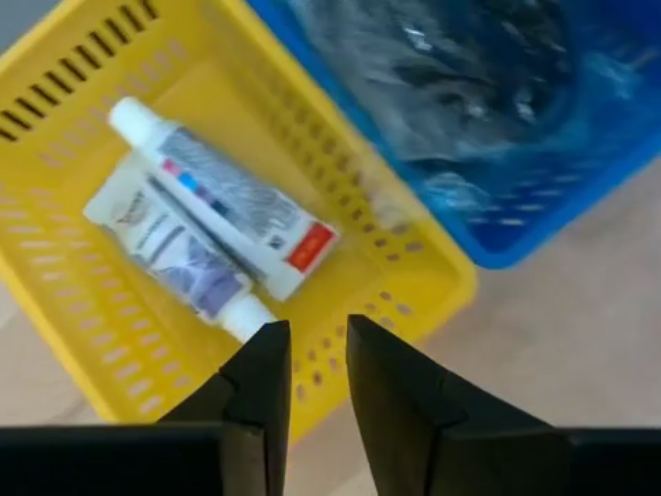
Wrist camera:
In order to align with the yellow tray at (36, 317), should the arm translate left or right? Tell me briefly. Left!
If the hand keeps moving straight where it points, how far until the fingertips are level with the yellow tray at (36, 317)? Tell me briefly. About 0.026 m.
